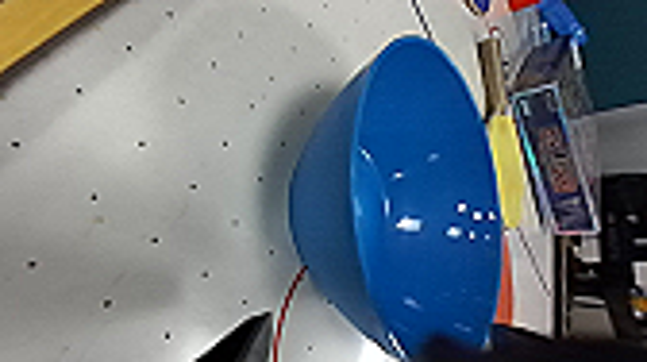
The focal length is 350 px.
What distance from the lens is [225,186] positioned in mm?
155

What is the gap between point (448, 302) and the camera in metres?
0.202

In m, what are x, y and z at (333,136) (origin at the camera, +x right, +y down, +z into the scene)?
(0.004, -0.017, 0.131)

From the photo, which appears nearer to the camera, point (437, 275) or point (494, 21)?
point (437, 275)

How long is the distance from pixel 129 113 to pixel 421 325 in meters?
0.174

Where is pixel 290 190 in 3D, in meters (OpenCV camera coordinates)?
(-0.015, 0.004, 0.164)

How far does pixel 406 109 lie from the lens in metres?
0.205

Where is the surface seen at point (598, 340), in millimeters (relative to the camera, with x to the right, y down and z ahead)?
(48, 28, 60)

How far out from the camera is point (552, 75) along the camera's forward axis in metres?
0.550

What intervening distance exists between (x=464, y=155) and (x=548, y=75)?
0.466 metres

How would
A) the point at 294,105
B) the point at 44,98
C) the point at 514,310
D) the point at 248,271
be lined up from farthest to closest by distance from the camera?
the point at 514,310 > the point at 294,105 > the point at 248,271 > the point at 44,98

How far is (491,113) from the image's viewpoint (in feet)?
1.510

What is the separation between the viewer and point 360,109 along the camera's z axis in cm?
12.2

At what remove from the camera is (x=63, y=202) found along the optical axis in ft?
0.365

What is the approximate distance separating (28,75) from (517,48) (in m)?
0.768

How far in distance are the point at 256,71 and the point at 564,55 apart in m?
0.687

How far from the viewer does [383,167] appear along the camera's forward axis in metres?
0.230

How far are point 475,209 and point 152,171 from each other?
0.604 feet

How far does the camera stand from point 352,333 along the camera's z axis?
0.211 m

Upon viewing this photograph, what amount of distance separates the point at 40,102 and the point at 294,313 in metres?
0.137

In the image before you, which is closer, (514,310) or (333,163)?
(333,163)

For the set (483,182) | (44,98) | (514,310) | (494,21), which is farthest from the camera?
(494,21)

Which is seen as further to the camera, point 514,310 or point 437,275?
point 514,310
